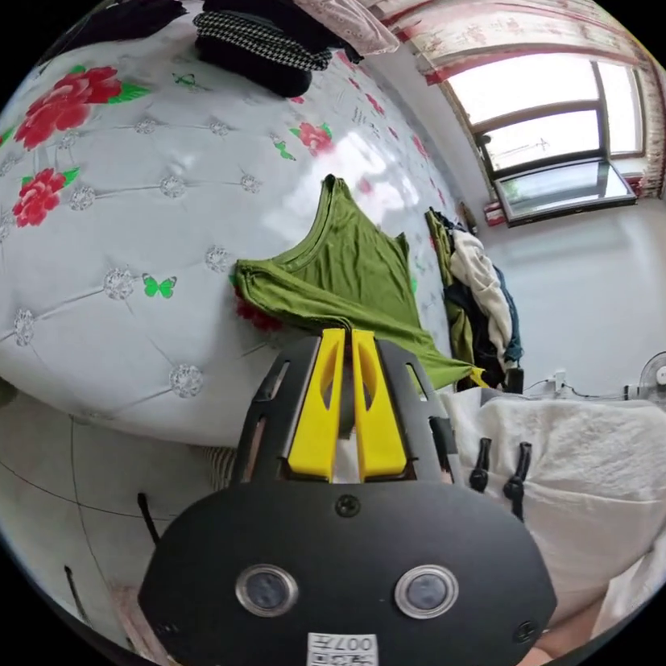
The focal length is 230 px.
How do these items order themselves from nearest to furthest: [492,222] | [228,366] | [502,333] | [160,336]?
1. [160,336]
2. [228,366]
3. [502,333]
4. [492,222]

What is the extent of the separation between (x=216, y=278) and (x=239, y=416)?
18.1 centimetres

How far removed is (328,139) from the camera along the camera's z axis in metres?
0.492

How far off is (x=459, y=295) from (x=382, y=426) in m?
1.048

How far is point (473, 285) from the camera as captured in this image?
924mm

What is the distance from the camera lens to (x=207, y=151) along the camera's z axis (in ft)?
0.856

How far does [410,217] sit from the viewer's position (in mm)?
800

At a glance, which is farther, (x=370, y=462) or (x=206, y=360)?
(x=206, y=360)

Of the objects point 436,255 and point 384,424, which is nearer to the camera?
point 384,424

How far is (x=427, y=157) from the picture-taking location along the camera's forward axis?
4.485 ft

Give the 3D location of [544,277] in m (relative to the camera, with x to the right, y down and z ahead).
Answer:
(2.140, -0.567, 1.627)

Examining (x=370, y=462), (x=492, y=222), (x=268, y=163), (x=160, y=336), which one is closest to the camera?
(x=370, y=462)

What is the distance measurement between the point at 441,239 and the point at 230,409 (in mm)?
1120

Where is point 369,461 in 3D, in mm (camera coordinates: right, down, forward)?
(11, 39, 63)

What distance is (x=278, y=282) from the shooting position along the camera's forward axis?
32.4 centimetres

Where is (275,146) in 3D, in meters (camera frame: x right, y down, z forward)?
(-0.123, -0.373, 0.360)

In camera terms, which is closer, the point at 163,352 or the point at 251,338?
the point at 163,352

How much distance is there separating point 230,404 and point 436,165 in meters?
2.272

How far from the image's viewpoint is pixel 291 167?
386 millimetres

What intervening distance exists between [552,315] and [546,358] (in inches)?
17.24

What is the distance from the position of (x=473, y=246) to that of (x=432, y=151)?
1265 mm

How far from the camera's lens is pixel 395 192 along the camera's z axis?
29.36 inches

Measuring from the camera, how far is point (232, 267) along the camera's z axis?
0.957 ft
